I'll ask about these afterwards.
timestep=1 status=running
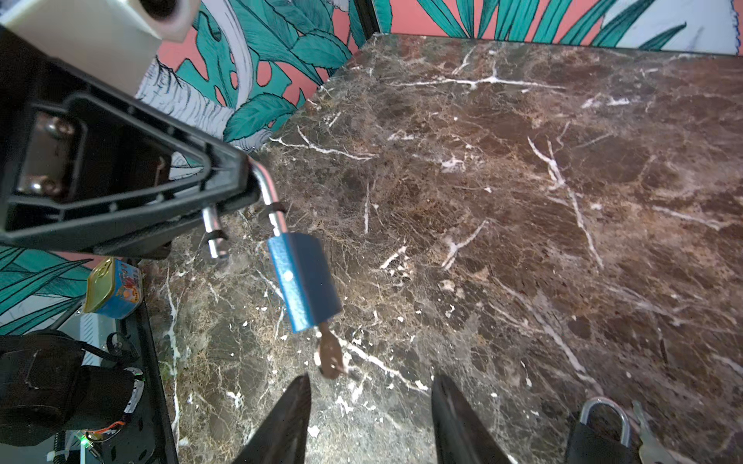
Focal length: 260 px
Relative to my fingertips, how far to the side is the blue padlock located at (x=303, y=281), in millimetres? Left 22 mm.
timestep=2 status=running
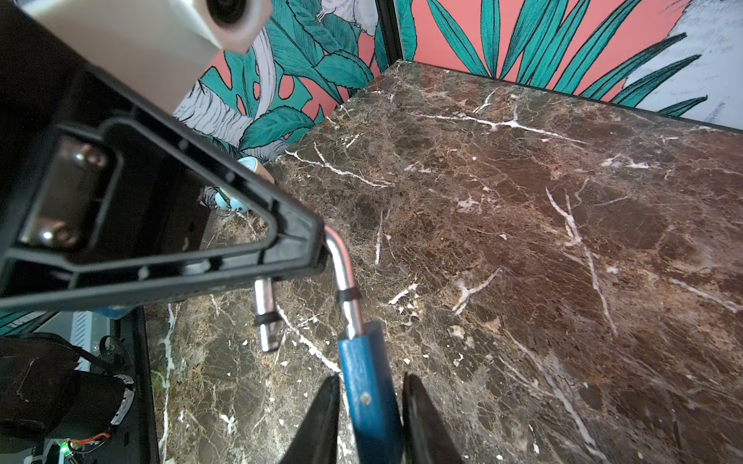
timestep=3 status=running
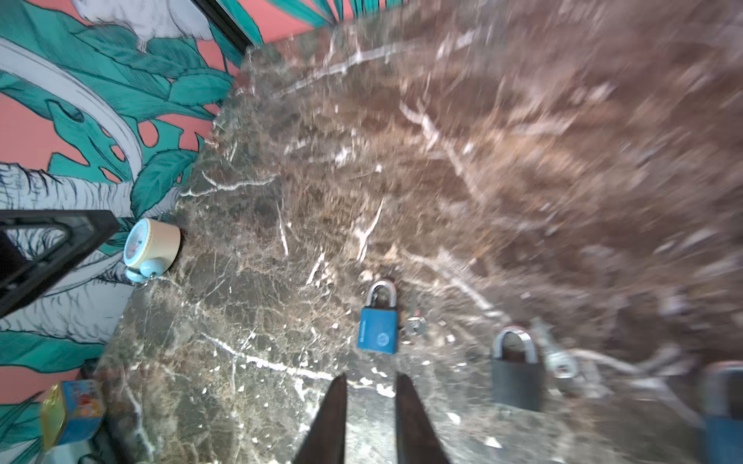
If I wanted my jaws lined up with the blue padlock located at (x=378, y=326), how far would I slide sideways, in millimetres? Right 11 mm.
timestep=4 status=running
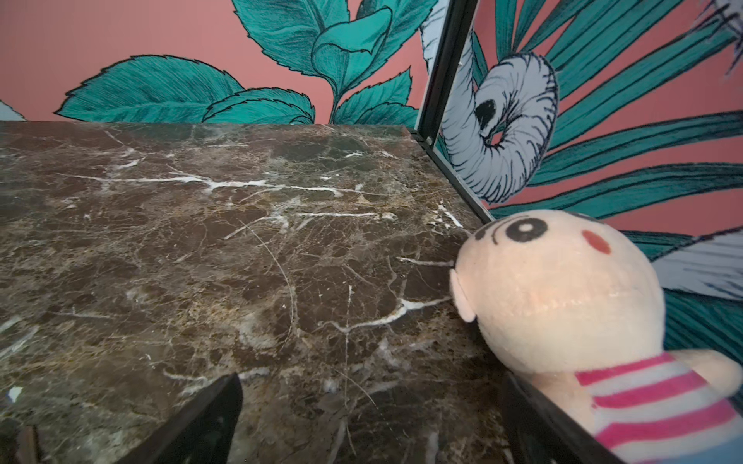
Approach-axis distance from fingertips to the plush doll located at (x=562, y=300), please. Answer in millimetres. 38 mm.
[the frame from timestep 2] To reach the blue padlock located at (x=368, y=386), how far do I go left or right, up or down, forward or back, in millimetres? Right 1 mm, then up 21 mm, then back 14 mm.
